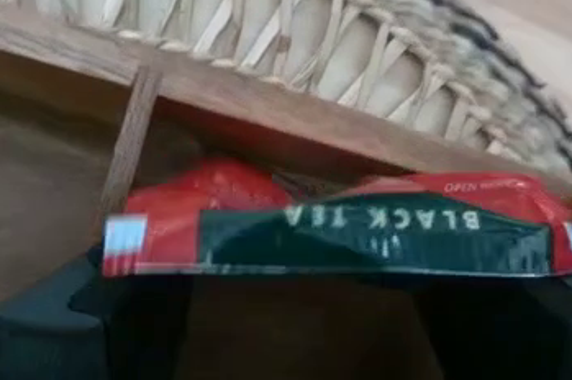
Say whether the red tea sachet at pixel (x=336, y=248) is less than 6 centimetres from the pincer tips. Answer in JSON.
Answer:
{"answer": true}
